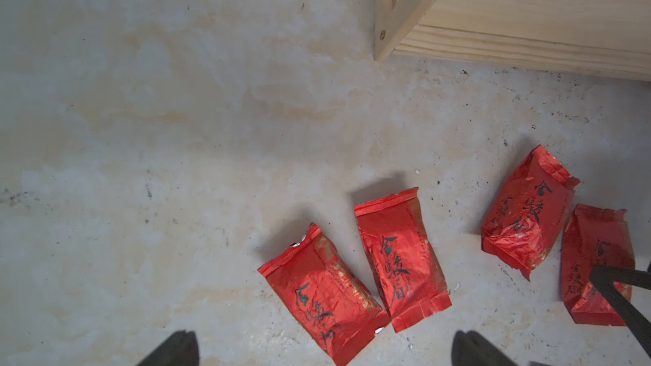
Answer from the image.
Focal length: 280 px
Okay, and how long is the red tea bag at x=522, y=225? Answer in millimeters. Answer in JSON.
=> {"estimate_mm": 92}
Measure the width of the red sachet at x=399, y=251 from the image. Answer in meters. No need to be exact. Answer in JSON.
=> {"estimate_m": 0.05}
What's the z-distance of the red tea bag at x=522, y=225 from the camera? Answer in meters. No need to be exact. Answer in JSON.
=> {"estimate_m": 0.22}
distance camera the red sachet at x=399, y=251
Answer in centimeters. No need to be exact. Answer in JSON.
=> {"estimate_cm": 22}
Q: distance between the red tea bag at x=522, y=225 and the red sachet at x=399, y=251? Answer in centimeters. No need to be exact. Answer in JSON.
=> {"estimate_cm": 10}
